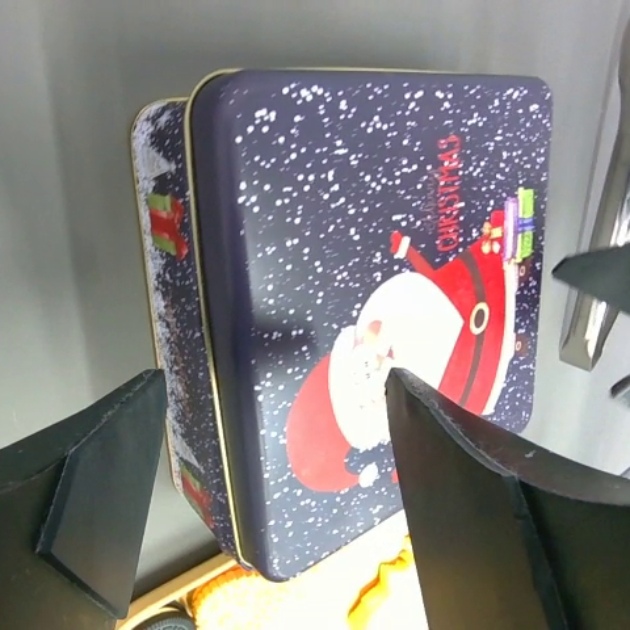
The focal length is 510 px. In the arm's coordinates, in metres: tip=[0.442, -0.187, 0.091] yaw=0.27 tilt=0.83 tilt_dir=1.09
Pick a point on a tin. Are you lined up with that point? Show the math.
Tin: pixel (370, 263)
Going straight down, the gripper lands at: (275, 381)
Gap right in the picture ≈ 0.042 m
Gap up in the picture ≈ 0.029 m
Picture right, in the arm's axes = (cos(yaw), sin(yaw)) = (cos(0.27), sin(0.27)) = (0.964, 0.267)
Picture up, in the arm's axes = (-sin(yaw), cos(yaw)) = (-0.267, 0.964)
Move = gap right × picture right + gap up × picture up = 0.042 × (0.964, 0.267) + 0.029 × (-0.267, 0.964) = (0.033, 0.039) m
Goal = tip + move = (0.442, -0.187) + (0.033, 0.039) = (0.475, -0.148) m
Distance to move = √(0.033² + 0.039²) = 0.051 m
Lined up (within 0.02 m)? 0.051 ≥ 0.02, so no
